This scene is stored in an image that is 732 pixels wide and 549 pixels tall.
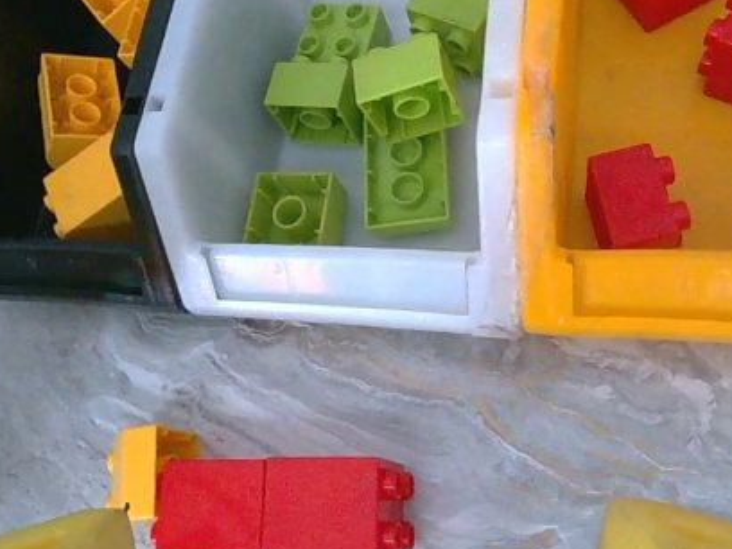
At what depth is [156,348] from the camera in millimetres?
292

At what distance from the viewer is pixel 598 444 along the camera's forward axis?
22.9 cm

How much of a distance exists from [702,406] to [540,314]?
0.07m

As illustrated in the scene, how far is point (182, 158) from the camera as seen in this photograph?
0.24 m

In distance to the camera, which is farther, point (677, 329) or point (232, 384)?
point (232, 384)

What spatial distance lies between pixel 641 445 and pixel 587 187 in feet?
0.28

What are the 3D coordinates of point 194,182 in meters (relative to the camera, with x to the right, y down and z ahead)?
(-0.061, -0.033, 0.248)

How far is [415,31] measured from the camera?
27.1cm

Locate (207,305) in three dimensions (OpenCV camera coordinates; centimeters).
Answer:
(-5.7, 1.1, 25.3)

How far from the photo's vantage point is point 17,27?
1.046 ft

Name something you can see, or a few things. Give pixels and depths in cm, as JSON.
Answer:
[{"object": "loose red brick", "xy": [277, 512], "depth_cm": 22.1}, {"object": "orange-yellow bin", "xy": [716, 313], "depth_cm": 19.4}]

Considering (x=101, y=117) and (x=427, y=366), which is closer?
(x=427, y=366)

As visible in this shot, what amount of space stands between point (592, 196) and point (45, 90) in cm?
23.7

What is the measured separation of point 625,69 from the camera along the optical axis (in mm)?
264

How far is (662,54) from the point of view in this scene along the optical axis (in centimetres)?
26.1

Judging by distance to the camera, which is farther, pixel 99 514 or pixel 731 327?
pixel 731 327

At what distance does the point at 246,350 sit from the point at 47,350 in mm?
98

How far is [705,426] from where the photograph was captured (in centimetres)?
22.2
